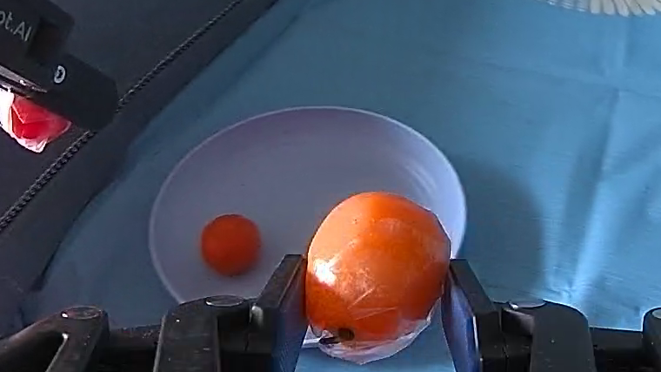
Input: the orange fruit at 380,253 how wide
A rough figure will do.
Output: 3 centimetres
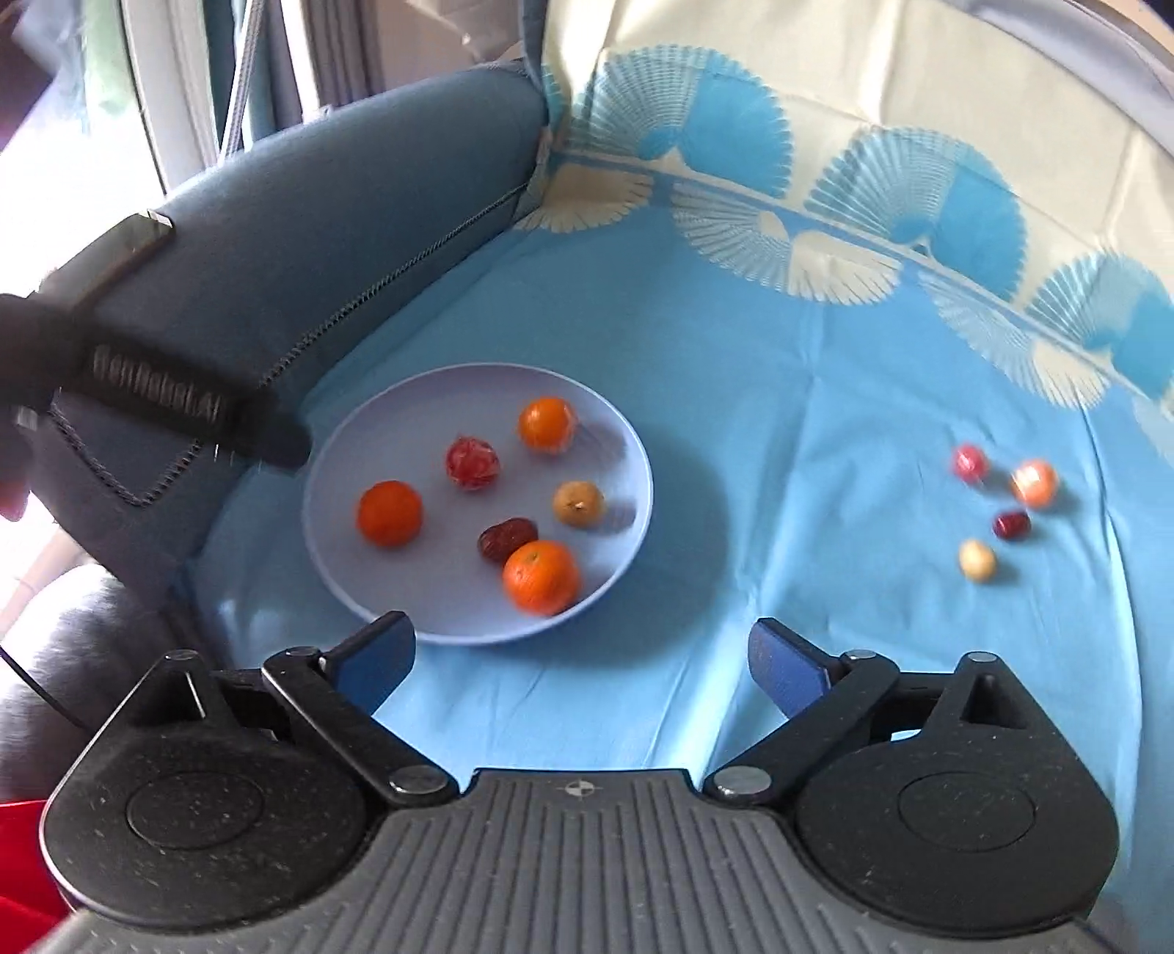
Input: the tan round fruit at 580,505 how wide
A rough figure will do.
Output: 3 centimetres
